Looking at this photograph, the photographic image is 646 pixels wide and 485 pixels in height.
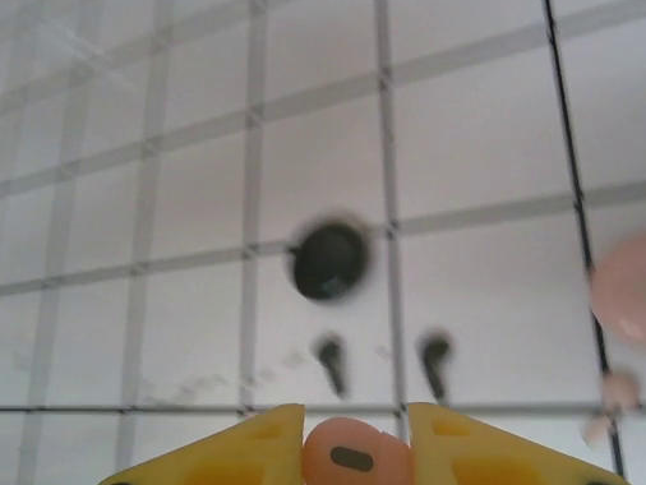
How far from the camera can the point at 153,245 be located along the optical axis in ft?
1.242

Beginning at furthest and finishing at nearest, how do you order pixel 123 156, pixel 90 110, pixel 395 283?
pixel 90 110
pixel 123 156
pixel 395 283

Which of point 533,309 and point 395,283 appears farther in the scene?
point 395,283

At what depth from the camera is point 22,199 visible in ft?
1.560

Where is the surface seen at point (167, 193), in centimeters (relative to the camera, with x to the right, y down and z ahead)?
(-11.6, -3.7, 38.5)

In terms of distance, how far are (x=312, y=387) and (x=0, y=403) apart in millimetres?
292

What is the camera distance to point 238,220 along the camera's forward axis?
1.134ft

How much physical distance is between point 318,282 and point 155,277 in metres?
0.147

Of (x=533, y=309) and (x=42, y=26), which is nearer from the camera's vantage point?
(x=533, y=309)

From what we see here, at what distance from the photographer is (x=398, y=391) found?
0.265m

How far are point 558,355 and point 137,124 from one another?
1.175 feet

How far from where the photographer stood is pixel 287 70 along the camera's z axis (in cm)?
35.8

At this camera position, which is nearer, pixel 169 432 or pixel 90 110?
pixel 169 432

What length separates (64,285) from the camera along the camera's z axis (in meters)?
0.416

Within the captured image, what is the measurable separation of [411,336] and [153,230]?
216mm

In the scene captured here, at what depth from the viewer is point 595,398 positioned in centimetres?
22.1

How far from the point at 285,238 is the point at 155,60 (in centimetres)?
21.9

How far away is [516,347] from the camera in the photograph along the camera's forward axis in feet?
0.794

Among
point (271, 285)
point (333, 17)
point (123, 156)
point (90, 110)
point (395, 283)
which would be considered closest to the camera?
point (395, 283)

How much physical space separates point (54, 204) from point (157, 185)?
0.405 ft

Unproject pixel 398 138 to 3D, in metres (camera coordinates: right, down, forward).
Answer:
(0.046, -0.062, 0.302)

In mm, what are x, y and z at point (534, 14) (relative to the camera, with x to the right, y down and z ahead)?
(120, -129, 279)

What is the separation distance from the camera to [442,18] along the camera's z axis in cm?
30.7
